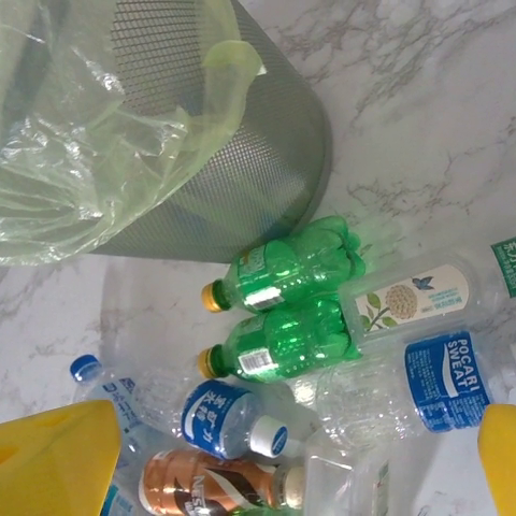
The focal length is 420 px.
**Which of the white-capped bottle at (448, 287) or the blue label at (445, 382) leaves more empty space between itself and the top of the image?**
the blue label

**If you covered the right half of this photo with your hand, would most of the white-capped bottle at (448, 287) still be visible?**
no

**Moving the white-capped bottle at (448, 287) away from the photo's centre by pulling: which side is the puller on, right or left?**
right

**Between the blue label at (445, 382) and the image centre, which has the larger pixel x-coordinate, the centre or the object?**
the object

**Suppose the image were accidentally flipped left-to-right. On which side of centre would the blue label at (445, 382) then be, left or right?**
left

